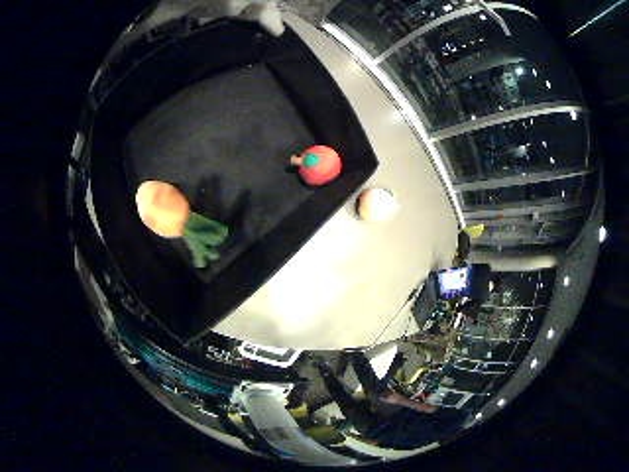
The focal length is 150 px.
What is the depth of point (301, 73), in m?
0.232
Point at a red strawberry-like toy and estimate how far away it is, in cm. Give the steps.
Position in the image: (319, 164)
Endpoints: (308, 147), (327, 182)
Apparent span = √((327 - 308)² + (182 - 147)²) = 40 px
Real span ≈ 7.4 cm
Depth = focal length · real span / apparent span = 150 · 7.4 / 40 = 27.8 cm
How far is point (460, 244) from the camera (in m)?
1.739
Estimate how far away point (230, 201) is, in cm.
22.8
